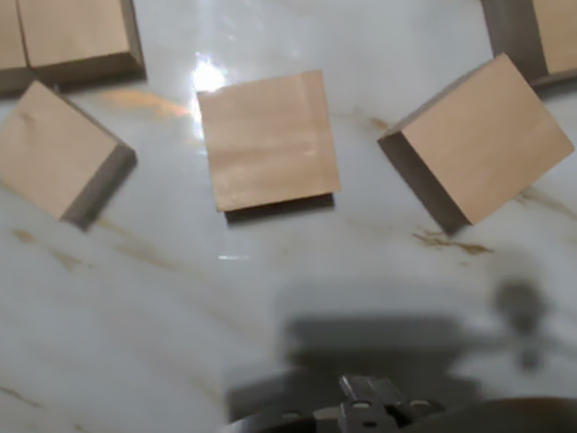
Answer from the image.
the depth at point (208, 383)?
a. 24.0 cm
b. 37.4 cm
b.
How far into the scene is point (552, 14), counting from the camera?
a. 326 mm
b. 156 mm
a.
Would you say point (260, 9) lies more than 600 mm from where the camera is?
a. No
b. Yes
a.
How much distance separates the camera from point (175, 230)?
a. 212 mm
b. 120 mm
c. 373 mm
c.
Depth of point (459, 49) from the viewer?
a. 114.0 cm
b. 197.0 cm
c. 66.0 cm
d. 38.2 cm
d.
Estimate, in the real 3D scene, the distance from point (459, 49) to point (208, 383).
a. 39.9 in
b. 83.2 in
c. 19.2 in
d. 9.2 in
d.
